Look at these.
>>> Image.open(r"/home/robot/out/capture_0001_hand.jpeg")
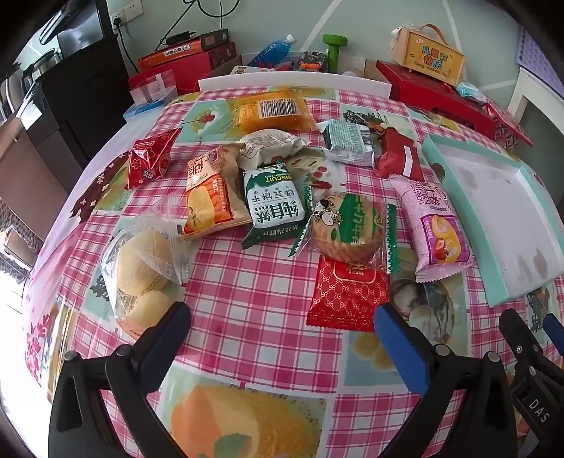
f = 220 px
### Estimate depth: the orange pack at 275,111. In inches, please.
About 8.9 in.

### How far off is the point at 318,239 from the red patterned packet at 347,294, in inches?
About 1.7 in.

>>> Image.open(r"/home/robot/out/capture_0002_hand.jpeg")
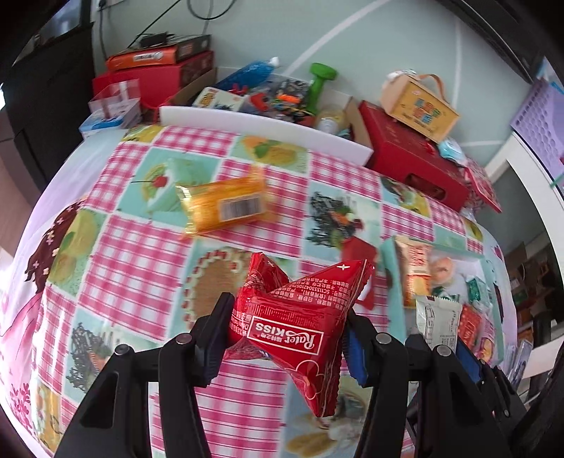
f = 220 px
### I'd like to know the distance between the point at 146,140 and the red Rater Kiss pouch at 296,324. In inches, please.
About 13.8 in.

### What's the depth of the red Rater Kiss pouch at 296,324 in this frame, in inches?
About 3.0 in.

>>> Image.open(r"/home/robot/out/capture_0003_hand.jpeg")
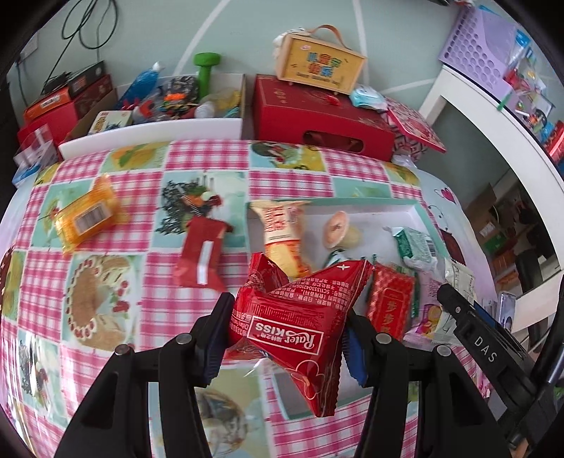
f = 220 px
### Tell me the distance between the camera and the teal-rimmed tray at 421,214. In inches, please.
About 12.3 in.

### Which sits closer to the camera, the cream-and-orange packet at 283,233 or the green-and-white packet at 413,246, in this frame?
The cream-and-orange packet.

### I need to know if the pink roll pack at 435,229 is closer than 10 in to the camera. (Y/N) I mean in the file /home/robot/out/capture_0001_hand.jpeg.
Y.

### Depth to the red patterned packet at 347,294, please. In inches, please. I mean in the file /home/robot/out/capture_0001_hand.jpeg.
About 5.6 in.

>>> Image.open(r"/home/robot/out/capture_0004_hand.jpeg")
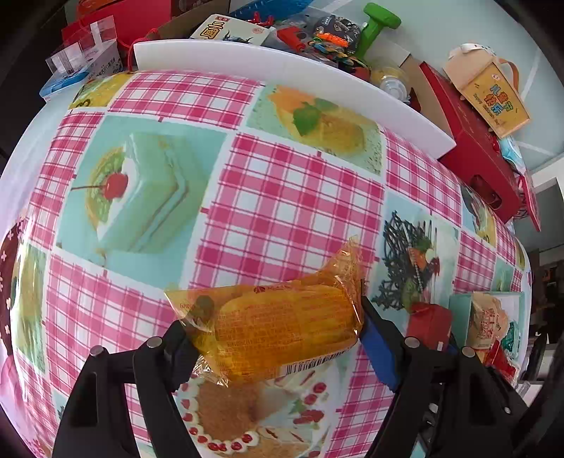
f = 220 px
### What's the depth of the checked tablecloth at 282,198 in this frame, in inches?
About 5.6 in.

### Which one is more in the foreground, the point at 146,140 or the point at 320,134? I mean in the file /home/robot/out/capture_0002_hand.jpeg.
The point at 146,140.

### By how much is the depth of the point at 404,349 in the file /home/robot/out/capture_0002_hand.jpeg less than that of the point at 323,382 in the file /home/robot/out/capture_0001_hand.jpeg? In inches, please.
2.1 in.

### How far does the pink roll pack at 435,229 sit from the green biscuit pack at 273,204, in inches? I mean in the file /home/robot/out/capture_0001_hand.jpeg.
About 5.1 in.

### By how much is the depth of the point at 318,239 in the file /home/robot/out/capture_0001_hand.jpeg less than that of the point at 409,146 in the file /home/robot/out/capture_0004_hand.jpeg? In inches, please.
1.5 in.

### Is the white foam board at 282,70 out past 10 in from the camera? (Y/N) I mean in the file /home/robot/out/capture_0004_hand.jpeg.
N.

